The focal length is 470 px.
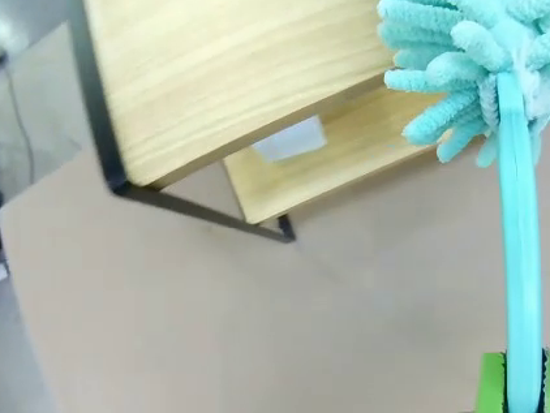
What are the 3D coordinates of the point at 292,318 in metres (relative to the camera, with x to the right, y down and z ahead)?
(0.019, 0.126, 0.520)

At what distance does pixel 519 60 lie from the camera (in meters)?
0.129

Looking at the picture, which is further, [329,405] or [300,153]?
[329,405]

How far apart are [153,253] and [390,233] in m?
0.287

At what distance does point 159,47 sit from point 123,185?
6.2 cm

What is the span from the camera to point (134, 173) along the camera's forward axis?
0.628 ft

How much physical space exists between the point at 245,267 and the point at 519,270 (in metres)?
0.442

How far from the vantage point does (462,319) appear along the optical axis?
1.574ft

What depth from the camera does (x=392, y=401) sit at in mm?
480

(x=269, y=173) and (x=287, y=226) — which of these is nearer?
(x=269, y=173)

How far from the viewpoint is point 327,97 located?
0.183 meters

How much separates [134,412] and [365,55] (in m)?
0.529

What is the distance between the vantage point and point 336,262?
519mm

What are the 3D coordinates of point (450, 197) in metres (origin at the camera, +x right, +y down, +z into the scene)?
(0.195, -0.014, 0.503)

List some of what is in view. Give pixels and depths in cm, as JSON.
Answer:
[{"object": "shelf", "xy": [222, 54], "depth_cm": 19.2}, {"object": "duster handle", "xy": [523, 263], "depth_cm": 11.4}]

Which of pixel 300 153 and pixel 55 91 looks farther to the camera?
pixel 55 91

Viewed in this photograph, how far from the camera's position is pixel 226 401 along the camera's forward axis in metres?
0.521

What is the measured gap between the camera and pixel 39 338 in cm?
59.0
